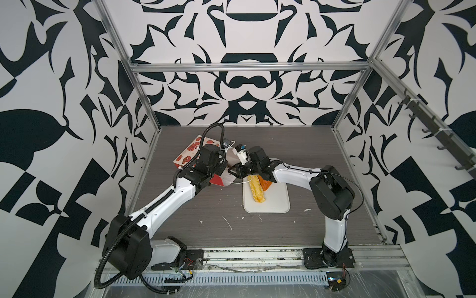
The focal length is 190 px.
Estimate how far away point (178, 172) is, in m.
0.594
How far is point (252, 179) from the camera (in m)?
0.928
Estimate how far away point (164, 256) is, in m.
0.578
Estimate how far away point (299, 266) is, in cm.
73.2
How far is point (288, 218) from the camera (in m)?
0.860
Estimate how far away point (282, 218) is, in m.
0.860
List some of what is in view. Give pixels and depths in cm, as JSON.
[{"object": "white slotted cable duct", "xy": [152, 279], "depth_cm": 71.3}]
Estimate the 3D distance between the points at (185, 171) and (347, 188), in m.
0.481
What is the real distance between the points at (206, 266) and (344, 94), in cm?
112.5
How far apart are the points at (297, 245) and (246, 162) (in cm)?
40.5
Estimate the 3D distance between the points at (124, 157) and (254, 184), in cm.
65.9
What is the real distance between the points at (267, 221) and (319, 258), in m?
0.243
